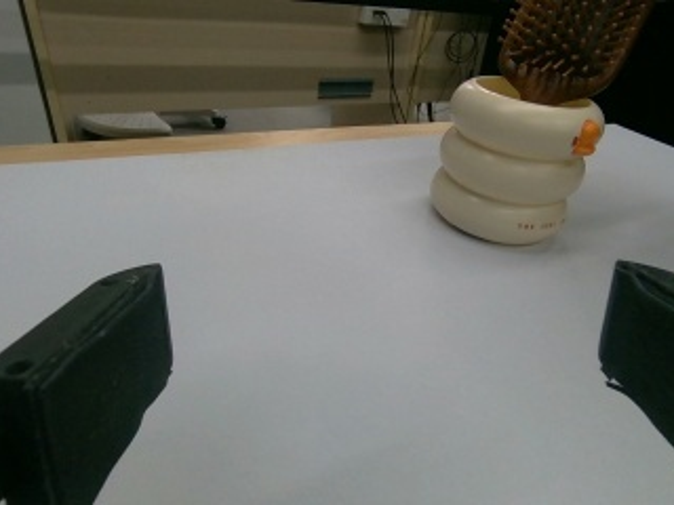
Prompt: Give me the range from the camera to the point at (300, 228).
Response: Roughly 0.315 m.

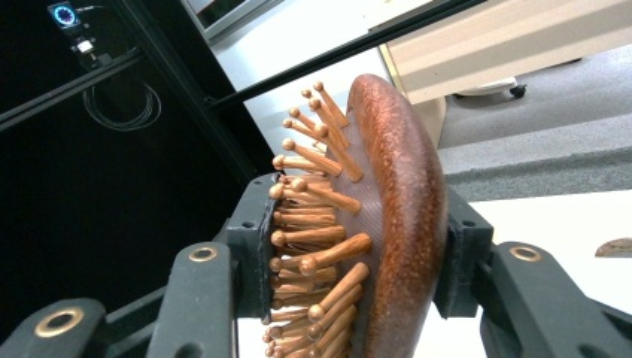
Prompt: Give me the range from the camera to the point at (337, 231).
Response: Roughly 0.091 m.

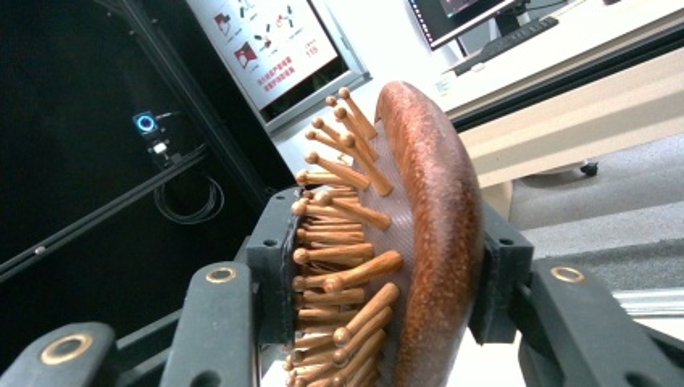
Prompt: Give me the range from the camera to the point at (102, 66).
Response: Roughly 1.228 m.

